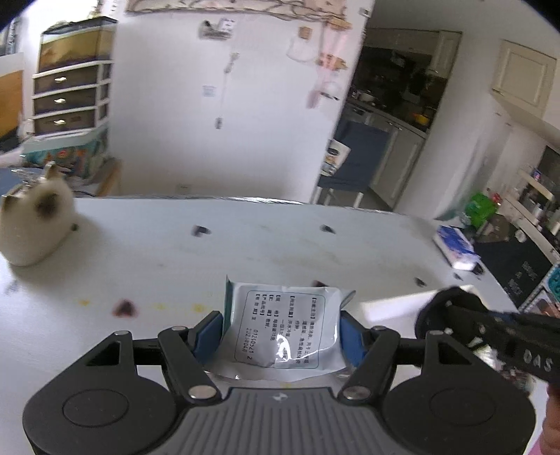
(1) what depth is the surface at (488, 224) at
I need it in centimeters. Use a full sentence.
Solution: The surface at (488, 224) lies at roughly 140.7 centimeters from the camera.
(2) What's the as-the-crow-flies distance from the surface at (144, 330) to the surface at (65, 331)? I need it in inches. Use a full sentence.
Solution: As the crow flies, the surface at (144, 330) to the surface at (65, 331) is 4.5 inches.
